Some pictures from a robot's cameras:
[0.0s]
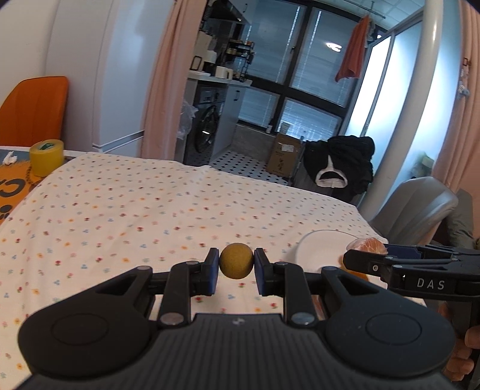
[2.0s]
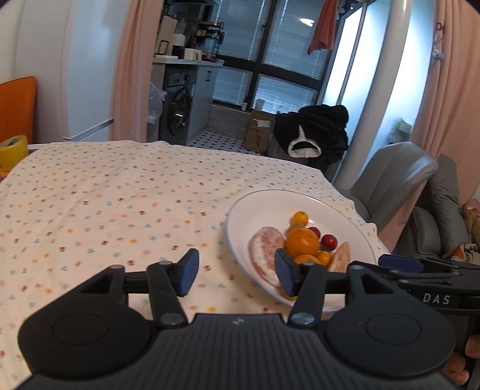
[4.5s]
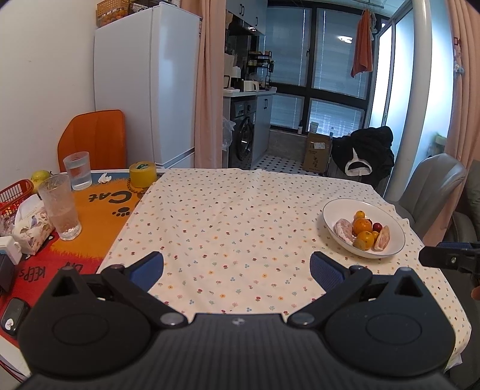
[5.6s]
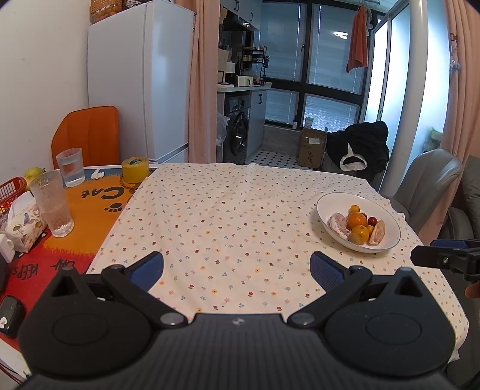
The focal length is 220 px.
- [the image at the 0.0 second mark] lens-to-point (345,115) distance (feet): 7.7
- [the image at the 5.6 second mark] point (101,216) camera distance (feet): 1.4
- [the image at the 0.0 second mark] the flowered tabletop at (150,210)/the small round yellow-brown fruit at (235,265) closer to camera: small round yellow-brown fruit
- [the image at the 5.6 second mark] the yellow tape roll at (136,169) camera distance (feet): 1.8
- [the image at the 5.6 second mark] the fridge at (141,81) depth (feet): 2.9
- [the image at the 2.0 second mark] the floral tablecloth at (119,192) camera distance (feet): 1.0
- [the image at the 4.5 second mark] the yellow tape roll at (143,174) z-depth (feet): 1.9
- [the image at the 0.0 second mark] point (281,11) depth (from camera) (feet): 6.6
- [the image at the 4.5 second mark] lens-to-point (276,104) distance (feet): 9.3
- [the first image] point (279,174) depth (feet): 8.2
